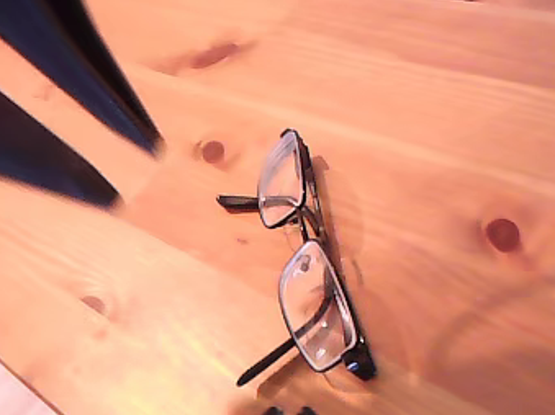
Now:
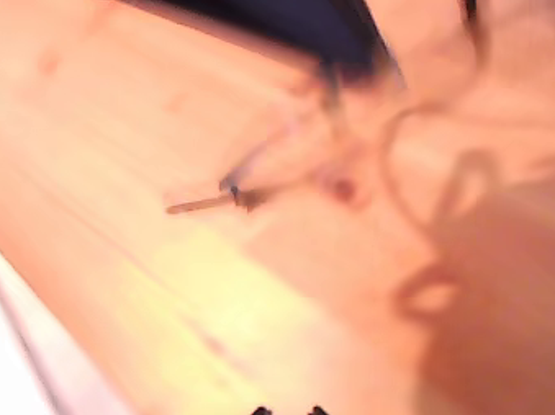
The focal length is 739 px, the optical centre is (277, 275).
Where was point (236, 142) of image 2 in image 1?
hidden
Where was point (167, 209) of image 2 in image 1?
hidden
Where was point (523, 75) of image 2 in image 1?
[371, 31]
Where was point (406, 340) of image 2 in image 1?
[274, 272]
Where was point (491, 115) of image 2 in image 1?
[345, 68]
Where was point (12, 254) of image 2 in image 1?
out of view
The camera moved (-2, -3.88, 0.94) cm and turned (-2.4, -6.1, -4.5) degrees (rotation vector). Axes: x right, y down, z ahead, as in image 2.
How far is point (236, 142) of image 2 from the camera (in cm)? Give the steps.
Same point in image 1: hidden, so can't triangulate
Depth by eye ≈ 42.3 cm
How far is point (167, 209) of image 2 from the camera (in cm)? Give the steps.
Same point in image 1: hidden, so can't triangulate
Depth by eye ≈ 41.2 cm
